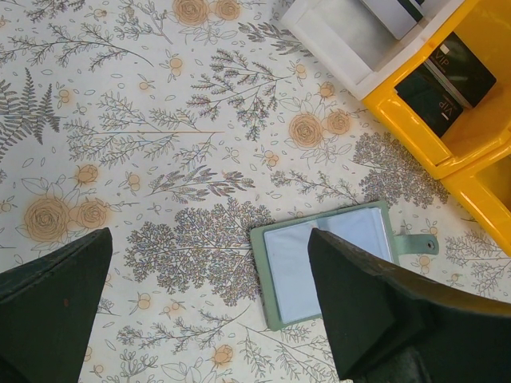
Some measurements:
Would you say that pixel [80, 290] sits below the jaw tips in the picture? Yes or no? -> Yes.
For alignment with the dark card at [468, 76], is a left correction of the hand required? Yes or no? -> No
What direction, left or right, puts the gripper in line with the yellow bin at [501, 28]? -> Right, that's it.
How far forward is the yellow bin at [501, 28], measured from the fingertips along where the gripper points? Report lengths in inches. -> Still 12.1 in.
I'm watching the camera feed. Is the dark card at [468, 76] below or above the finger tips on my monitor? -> In the photo, the dark card at [468, 76] is above the finger tips.
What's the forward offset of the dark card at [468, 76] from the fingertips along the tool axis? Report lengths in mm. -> That'd be 290 mm.
